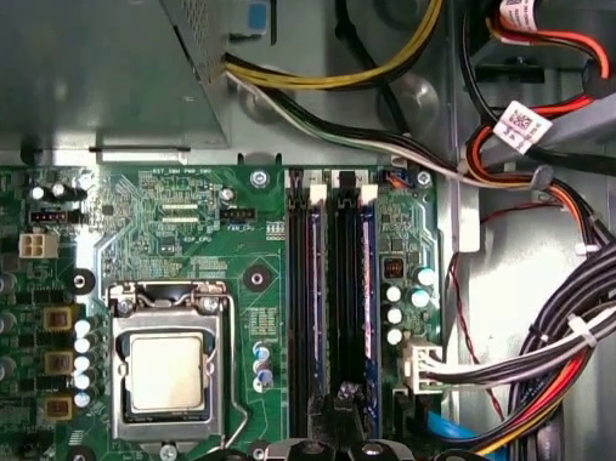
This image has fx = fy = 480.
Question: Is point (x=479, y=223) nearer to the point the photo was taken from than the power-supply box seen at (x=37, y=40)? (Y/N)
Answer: N

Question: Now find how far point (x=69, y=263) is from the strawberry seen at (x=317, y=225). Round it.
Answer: I can't answer that: there isn't a strawberry in the photo.

